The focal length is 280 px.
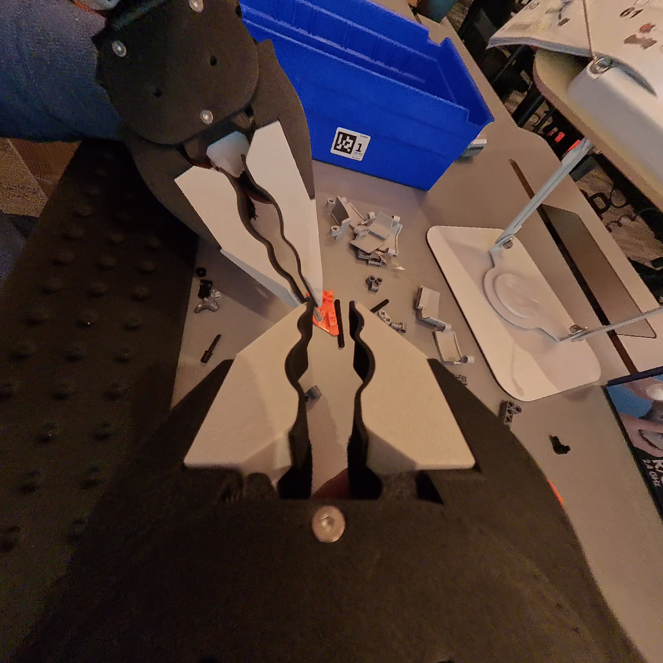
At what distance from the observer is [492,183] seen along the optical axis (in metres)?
0.465

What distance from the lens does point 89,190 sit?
20.8cm

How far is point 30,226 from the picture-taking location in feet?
0.950

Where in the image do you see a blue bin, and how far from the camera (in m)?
(376, 89), 0.273 m

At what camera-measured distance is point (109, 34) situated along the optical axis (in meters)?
0.124

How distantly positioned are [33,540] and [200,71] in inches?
8.89

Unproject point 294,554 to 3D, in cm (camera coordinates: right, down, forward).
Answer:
(-0.6, 3.7, 4.6)

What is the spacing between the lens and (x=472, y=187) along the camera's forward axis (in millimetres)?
437

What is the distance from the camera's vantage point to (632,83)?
0.596 ft

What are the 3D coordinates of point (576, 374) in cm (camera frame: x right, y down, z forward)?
(27.1, 4.8, 30.8)

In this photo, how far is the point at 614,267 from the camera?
1.512ft

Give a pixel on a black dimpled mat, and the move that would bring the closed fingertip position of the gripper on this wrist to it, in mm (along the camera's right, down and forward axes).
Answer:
(89, 323), offset (-147, 10, 16)

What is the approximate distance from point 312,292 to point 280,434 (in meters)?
0.119

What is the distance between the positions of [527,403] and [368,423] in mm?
274

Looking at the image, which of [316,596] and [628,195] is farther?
[628,195]

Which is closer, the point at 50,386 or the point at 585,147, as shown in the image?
the point at 50,386

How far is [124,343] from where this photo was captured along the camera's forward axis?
170 mm

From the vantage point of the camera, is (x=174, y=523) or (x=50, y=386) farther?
(x=50, y=386)

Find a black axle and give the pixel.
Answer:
(339, 324)

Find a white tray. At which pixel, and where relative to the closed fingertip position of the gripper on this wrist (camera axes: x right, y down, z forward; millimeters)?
(559, 366), offset (250, 53, 153)

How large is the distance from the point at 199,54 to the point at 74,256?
14.5 cm
